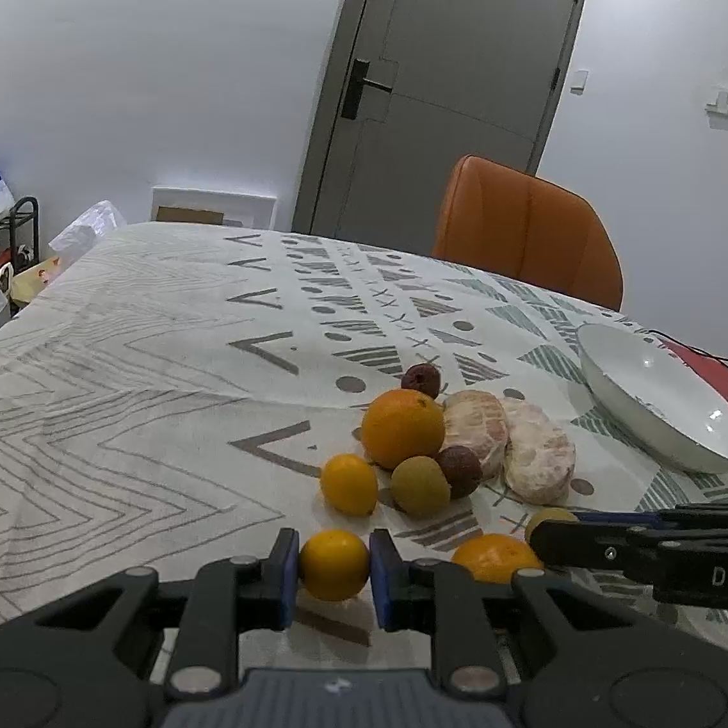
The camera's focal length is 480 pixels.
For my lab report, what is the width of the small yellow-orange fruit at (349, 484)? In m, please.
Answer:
0.025 m
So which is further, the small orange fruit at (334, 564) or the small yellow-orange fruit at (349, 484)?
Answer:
the small yellow-orange fruit
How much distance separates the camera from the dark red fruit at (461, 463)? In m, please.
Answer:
0.219 m
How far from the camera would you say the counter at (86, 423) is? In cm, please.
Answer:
20.7 cm
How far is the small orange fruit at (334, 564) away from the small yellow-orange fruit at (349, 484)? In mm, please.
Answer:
69 mm
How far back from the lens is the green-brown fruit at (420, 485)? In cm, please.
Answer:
20.4 cm
